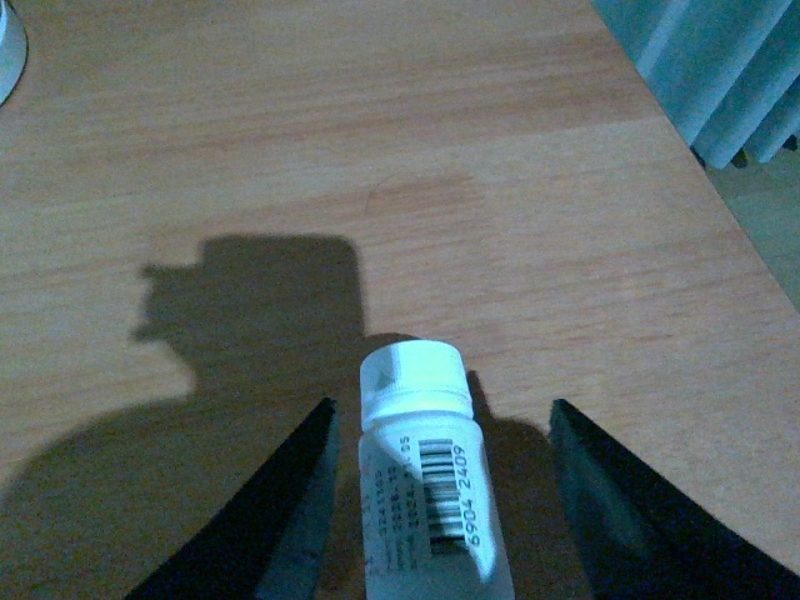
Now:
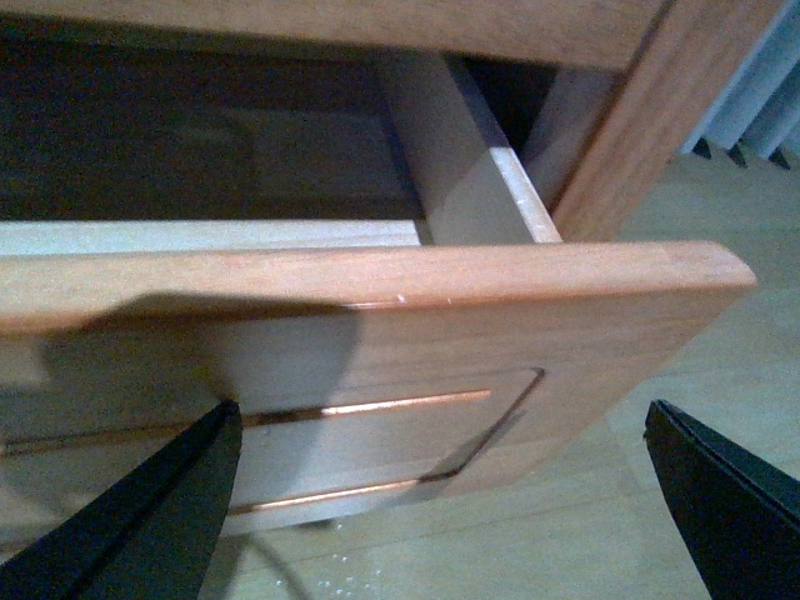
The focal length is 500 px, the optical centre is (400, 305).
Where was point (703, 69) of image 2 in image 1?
out of view
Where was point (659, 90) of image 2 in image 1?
out of view
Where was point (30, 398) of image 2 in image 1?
out of view
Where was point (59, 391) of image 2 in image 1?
out of view
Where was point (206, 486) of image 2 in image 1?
on the gripper
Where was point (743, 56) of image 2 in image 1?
out of view
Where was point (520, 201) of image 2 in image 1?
out of view
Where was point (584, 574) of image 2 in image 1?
out of view
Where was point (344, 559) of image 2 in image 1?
out of view
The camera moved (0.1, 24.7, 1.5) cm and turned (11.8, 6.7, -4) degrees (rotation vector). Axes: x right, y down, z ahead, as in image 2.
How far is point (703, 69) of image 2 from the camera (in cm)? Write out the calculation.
Match in image 1: out of view, so can't triangulate
Depth ≈ 14.8 cm
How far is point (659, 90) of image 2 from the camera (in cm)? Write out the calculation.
Match in image 1: out of view, so can't triangulate
Depth ≈ 15.1 cm
